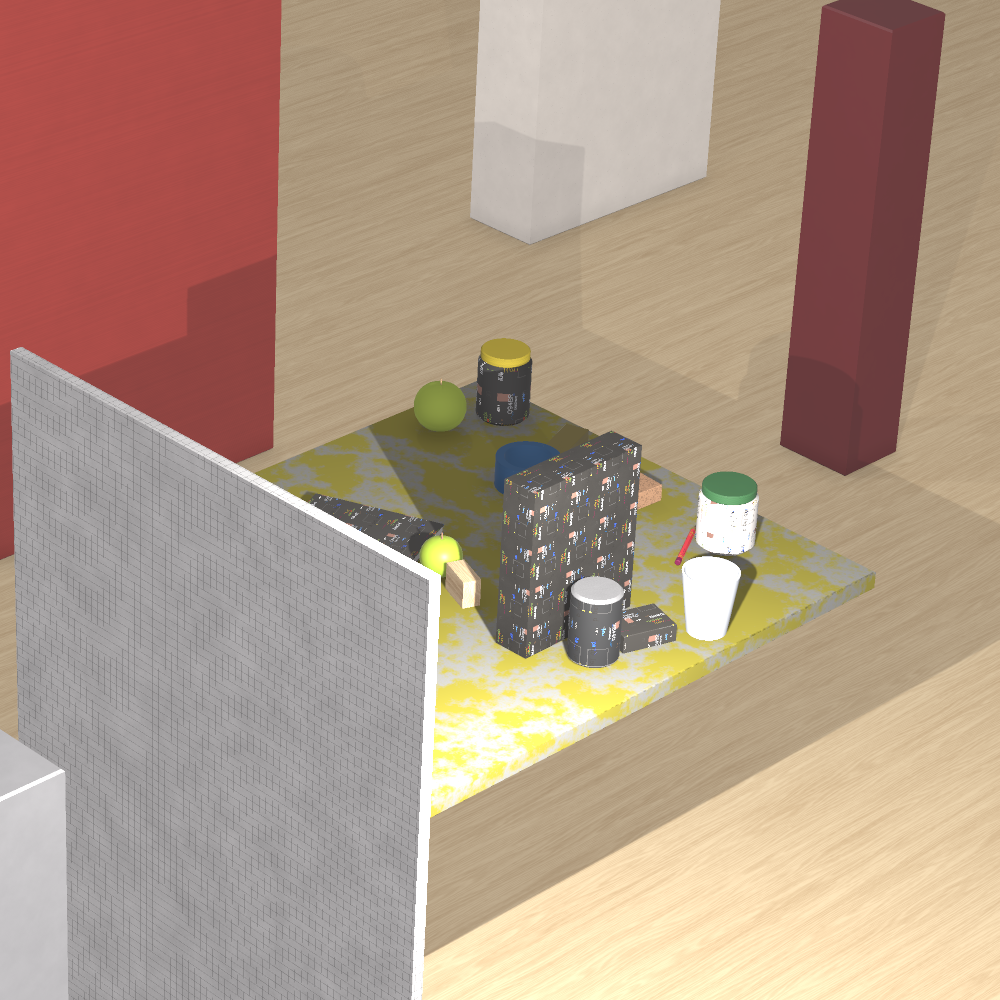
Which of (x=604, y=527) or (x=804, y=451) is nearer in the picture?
(x=604, y=527)

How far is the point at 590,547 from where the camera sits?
5.05 meters

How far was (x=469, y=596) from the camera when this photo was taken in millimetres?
5141

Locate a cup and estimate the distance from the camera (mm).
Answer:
(709, 596), 5053 mm

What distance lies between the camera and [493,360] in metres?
5.59

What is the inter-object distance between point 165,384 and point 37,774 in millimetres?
2049

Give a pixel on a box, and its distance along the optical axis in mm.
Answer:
(565, 537), 4993 mm

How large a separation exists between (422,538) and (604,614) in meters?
0.42

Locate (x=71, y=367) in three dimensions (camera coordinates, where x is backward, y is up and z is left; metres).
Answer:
(-6.672, 0.246, 0.796)

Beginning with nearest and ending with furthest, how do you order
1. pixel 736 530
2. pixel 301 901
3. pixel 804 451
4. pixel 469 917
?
1. pixel 301 901
2. pixel 736 530
3. pixel 469 917
4. pixel 804 451

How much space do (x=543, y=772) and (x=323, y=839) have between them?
136.3 cm

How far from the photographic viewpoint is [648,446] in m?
7.25

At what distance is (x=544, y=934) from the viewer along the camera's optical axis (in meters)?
5.77

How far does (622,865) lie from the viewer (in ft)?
19.52

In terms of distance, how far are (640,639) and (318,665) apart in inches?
21.35

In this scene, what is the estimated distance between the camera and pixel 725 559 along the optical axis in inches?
201.21

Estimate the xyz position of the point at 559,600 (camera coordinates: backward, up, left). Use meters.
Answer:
(-5.039, -0.141, -0.084)

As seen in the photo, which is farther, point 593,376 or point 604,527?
point 593,376

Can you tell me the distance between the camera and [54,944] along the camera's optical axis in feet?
16.57
